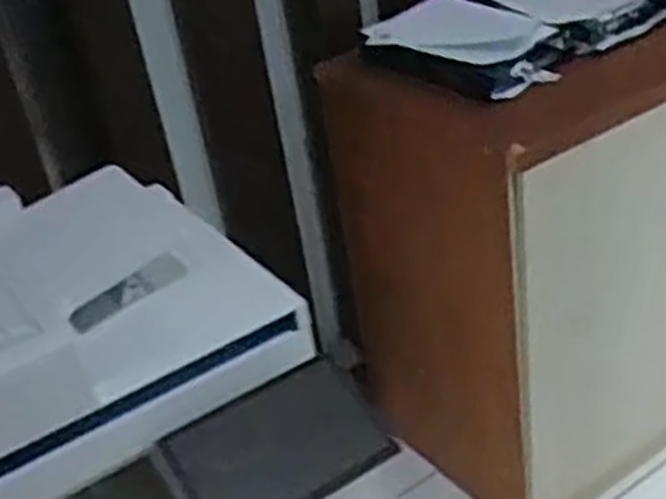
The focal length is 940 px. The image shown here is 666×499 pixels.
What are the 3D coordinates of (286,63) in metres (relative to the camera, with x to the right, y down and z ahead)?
(-0.090, -0.364, 1.850)

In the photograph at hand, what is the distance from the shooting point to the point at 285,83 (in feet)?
6.12

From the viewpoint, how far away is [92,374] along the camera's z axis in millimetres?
1078

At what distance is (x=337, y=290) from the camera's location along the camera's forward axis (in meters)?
2.12

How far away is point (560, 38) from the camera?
1619 millimetres

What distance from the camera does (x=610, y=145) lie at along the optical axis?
5.165ft

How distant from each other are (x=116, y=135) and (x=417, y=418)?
87.4cm

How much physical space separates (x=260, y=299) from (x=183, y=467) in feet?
0.76

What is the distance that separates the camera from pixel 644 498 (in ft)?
6.22

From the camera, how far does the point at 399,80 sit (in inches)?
68.71

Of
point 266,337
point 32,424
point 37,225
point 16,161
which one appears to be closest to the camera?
point 32,424

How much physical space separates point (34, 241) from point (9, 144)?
0.972 feet

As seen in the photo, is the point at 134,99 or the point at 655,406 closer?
the point at 134,99

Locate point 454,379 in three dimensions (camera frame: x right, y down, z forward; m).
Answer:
(0.247, 0.263, 1.894)

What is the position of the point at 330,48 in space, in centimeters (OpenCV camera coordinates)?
(-0.5, -38.5, 181.6)

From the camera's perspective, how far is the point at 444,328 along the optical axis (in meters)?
1.86

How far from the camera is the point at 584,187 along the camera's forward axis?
5.183 ft

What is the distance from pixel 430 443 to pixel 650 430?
1.504 feet

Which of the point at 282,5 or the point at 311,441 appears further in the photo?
the point at 282,5

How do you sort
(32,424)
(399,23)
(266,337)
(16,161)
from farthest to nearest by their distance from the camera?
(399,23)
(16,161)
(266,337)
(32,424)

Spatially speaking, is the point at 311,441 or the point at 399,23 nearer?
the point at 311,441

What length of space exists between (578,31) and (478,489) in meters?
0.92

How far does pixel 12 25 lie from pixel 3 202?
0.925 feet
